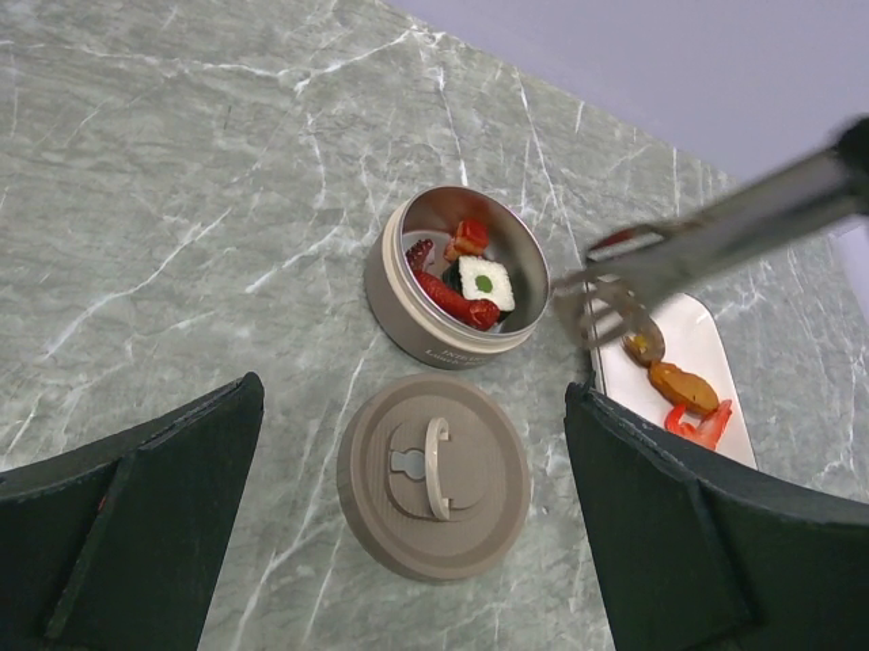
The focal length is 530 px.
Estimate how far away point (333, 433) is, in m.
0.30
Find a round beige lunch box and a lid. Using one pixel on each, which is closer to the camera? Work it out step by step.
Round beige lunch box: pixel (427, 332), depth ≈ 30.9 cm
Lid: pixel (432, 468), depth ≈ 27.4 cm
Compare the depths: 27.4 < 30.9
Closer: lid
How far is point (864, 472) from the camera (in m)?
0.55
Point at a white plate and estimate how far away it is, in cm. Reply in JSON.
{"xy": [695, 349], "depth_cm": 46.1}
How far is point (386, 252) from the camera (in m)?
0.31
